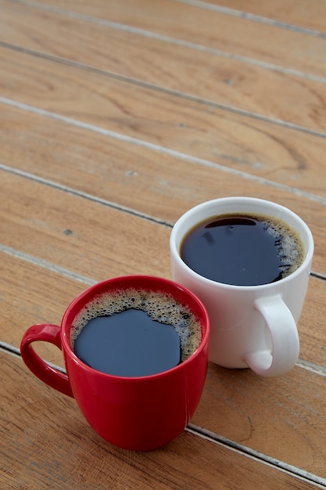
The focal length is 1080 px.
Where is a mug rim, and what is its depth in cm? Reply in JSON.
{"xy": [135, 280], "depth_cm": 65.1}
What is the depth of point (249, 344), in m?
0.66
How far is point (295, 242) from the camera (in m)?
0.67
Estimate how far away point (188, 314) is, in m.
0.64
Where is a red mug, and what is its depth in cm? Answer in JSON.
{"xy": [119, 394], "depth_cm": 59.5}
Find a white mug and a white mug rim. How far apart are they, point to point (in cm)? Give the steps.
White mug: pixel (248, 307), depth ≈ 63.0 cm
White mug rim: pixel (252, 202), depth ≈ 69.0 cm
Offset in the image plane ≈ 6.4 cm
Depth offset = 69.0 - 63.0 = 6.0 cm
Distance = √(offset in the image plane² + depth offset²) = √(6.4² + 6.0²) = 8.8 cm
